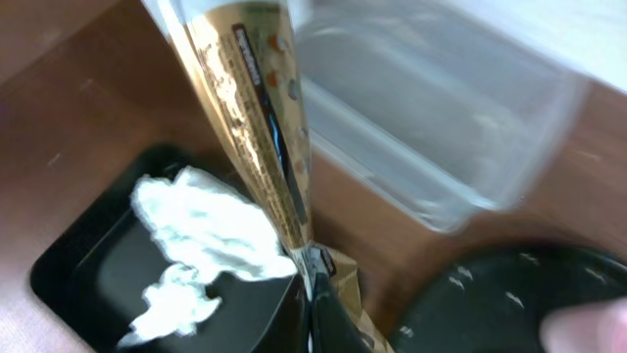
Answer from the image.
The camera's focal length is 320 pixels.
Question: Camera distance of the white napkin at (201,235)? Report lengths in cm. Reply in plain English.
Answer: In this image, the depth of the white napkin at (201,235) is roughly 33.1 centimetres.

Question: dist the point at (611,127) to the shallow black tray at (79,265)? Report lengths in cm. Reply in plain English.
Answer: A straight line from the point at (611,127) to the shallow black tray at (79,265) would be 65.6 centimetres long.

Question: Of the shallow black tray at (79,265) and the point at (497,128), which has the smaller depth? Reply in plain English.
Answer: Comparing the shallow black tray at (79,265) and the point at (497,128), the smaller distance from the camera belongs to the shallow black tray at (79,265).

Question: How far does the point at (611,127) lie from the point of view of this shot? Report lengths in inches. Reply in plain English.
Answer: The z-distance from the camera to the point at (611,127) is 16.1 inches.

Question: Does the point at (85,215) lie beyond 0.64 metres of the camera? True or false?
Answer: False.

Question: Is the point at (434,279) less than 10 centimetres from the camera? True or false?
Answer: False.

